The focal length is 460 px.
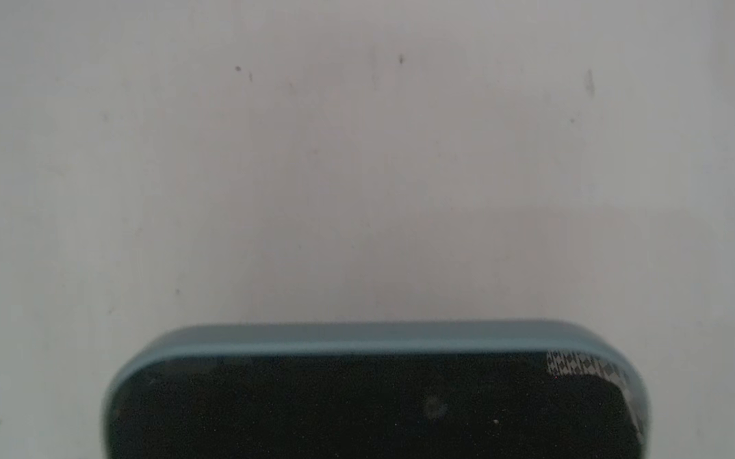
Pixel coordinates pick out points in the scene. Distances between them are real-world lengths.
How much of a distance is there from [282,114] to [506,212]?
0.160ft

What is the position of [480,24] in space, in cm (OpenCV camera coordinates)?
(2.3, -3.8, 9.5)

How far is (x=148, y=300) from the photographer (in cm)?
9.2

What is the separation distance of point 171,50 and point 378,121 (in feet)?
0.145

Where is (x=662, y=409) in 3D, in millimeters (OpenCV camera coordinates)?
(60, 34, 94)

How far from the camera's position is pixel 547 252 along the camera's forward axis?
0.308 feet

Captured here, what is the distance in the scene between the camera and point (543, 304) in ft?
0.307

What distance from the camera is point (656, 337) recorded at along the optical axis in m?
0.094

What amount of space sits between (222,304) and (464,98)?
2.48 inches

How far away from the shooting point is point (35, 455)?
9.1cm

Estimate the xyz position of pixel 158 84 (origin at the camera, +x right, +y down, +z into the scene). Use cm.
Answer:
(-4.2, -2.7, 9.3)

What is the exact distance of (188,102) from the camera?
3.68 inches

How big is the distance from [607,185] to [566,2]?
35 mm

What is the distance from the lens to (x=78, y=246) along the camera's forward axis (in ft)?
0.301

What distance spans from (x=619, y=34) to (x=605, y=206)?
0.032m

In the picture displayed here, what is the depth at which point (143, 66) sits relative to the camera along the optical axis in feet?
0.306

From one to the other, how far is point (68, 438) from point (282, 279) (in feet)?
0.178

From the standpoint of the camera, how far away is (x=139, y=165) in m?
0.093
